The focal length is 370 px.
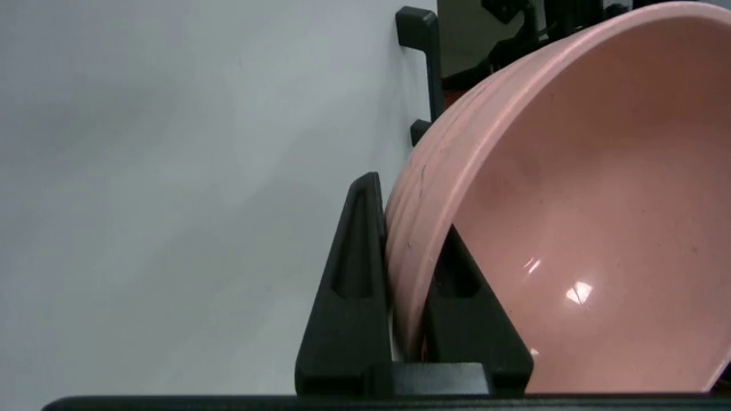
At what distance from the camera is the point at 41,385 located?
0.134 m

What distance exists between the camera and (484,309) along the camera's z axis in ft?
0.241

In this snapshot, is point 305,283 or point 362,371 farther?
point 305,283

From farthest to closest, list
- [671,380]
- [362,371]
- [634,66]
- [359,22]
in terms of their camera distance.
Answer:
[359,22], [671,380], [634,66], [362,371]

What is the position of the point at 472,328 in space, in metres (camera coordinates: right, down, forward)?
(0.020, 0.022, 0.070)

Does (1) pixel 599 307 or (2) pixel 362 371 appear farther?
(1) pixel 599 307

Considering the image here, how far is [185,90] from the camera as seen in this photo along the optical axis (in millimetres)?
138

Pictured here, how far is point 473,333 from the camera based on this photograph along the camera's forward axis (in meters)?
0.069

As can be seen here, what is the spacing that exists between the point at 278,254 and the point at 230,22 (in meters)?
0.117

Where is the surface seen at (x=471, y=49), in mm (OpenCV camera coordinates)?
(188, -285, 658)

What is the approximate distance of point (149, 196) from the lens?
5.54 inches

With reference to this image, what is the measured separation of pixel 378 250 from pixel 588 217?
0.113 meters

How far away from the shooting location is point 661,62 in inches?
4.27

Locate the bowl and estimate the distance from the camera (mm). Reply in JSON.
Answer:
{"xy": [571, 251], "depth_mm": 157}

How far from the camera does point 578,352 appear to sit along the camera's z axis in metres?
0.152

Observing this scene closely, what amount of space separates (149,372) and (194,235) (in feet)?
0.220

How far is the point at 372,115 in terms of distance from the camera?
233 mm

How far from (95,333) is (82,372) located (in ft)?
0.055
